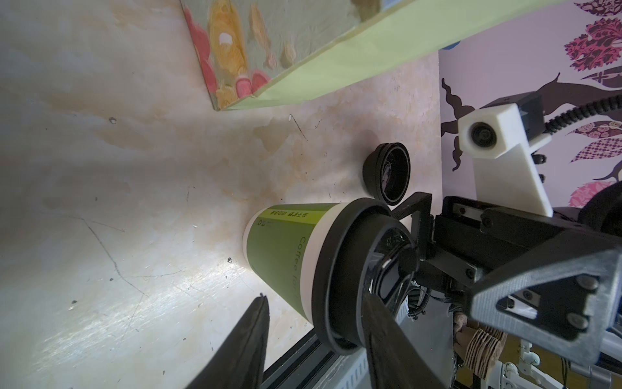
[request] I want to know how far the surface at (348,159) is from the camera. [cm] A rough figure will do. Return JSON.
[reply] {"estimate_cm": 31}
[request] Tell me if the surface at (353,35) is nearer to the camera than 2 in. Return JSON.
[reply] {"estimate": false}
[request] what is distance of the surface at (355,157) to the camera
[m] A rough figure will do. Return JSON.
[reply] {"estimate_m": 0.32}
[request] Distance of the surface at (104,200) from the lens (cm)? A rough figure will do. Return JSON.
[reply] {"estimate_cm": 14}
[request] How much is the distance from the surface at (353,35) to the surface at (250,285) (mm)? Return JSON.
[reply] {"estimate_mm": 203}
